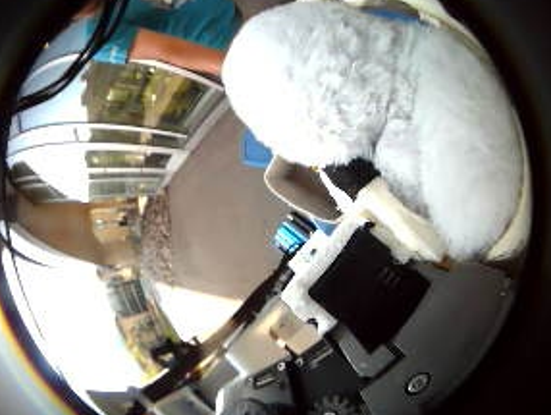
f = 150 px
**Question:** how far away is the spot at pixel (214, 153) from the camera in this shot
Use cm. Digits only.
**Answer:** 209.3

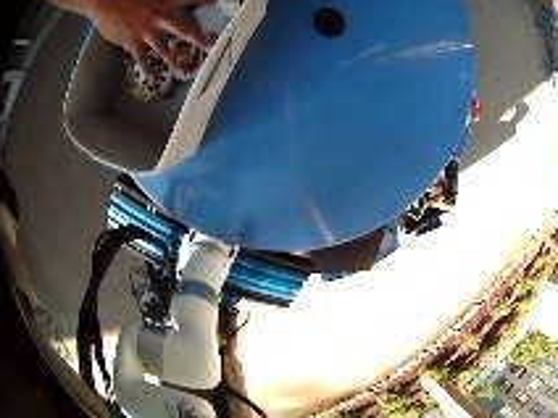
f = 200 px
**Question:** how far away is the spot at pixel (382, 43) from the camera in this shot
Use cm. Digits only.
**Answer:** 30.0

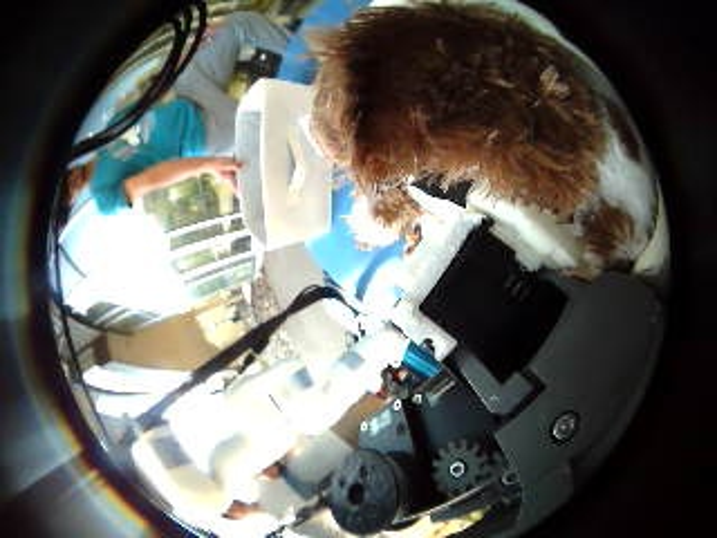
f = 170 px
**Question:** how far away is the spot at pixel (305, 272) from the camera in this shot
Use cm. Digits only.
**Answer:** 244.7

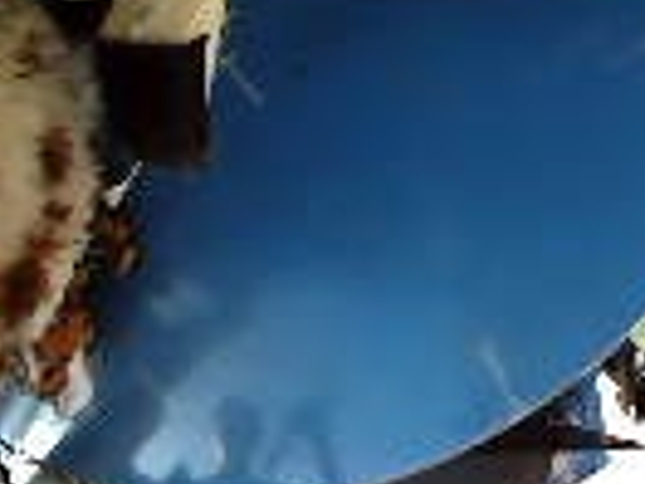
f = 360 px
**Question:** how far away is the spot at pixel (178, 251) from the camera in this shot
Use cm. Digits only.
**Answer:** 24.5

